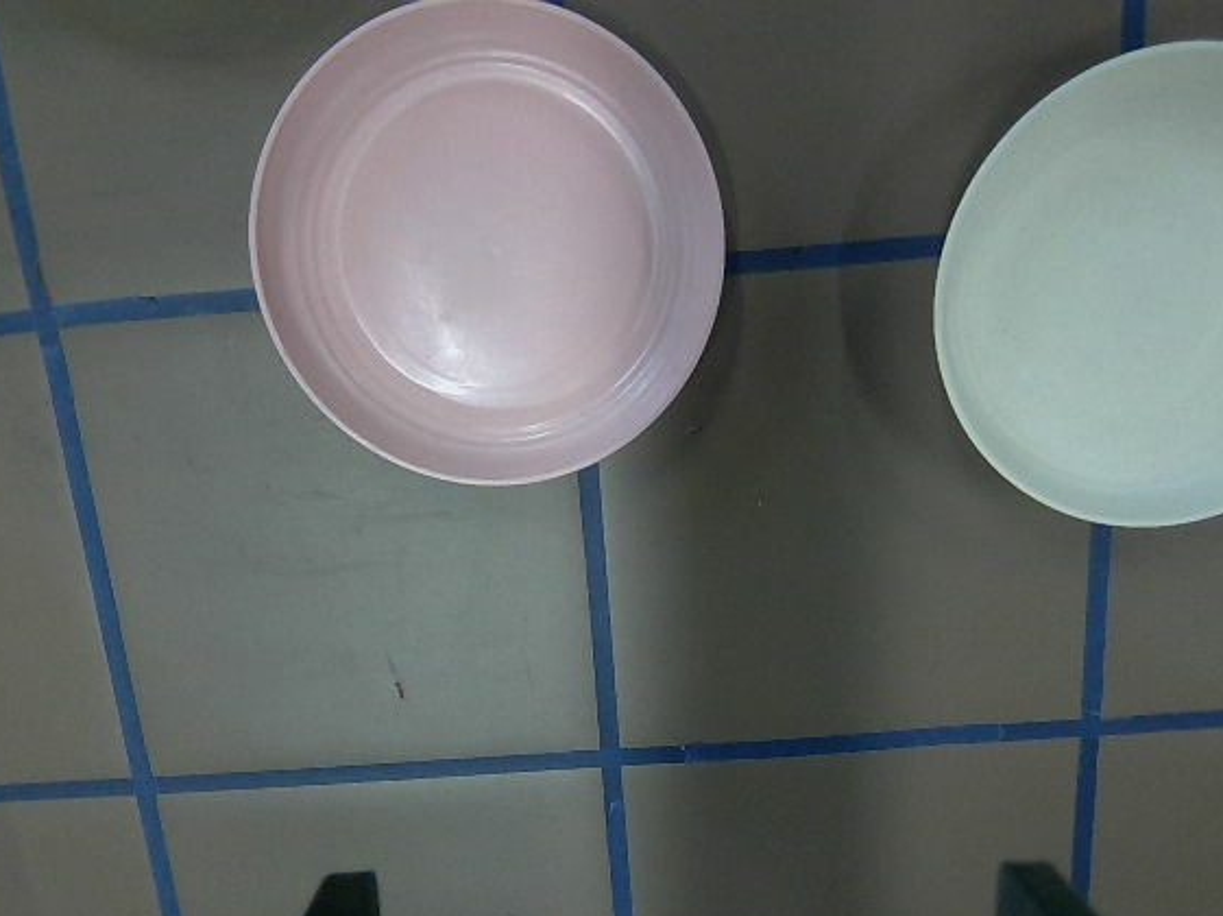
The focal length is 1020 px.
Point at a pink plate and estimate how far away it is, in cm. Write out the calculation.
Pixel: (489, 217)
Edge pixels: (251, 242), (722, 242)
Size in pixels = 722 - 251 = 471 px
True size ≈ 20.4 cm
Distance = focal length × true size / size in pixels = 1020 × 20.4 / 471 = 44.2 cm
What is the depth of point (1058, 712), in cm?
52.2
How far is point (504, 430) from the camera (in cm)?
47.4
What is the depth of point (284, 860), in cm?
55.3
